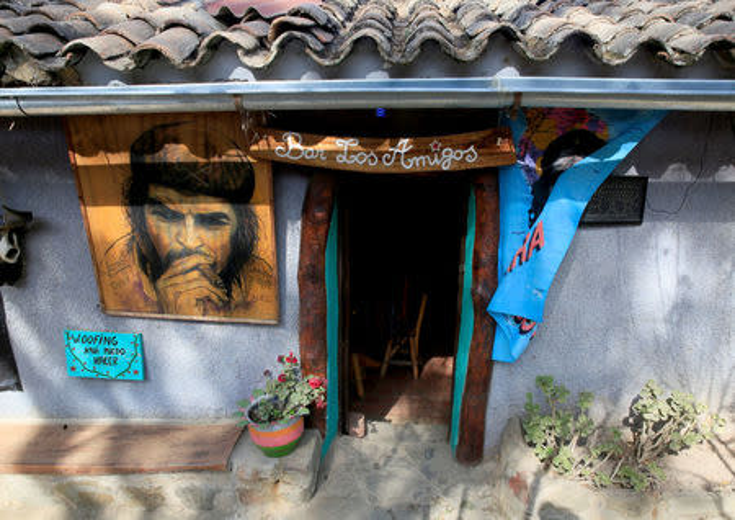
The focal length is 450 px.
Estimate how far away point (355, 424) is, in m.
4.375
